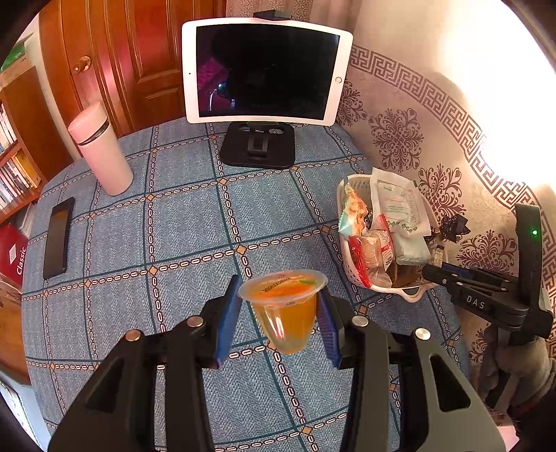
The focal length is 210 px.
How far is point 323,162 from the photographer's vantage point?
0.38 meters

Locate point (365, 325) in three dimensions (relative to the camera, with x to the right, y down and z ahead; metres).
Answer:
(0.034, 0.037, 0.070)

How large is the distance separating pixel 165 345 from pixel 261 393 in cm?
19.3

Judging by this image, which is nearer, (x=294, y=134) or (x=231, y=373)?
(x=231, y=373)

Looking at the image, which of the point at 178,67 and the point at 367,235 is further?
the point at 178,67

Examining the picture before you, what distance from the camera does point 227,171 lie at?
1.143ft

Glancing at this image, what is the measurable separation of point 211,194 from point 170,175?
0.09 m

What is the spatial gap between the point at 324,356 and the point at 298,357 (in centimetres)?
3.1

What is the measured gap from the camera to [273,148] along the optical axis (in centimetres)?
37.9

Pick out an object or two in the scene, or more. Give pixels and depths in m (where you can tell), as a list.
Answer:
- pink flask [101, 150]: 0.223 m
- patterned curtain [400, 136]: 0.334 m
- dark phone [59, 238]
- bench [174, 226]: 0.287 m
- tablet [264, 70]: 0.238 m
- orange jelly cup [283, 309]: 0.093 m

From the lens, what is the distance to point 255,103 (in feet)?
0.91

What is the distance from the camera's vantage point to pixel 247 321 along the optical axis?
0.23 metres

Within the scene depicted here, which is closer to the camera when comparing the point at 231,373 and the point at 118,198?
the point at 231,373

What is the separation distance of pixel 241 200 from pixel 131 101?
78.9 cm

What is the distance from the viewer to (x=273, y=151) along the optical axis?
0.37m

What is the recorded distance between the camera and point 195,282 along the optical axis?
0.824ft

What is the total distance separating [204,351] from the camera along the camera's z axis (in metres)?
0.06

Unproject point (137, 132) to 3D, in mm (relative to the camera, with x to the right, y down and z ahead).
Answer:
(-329, -226, 392)
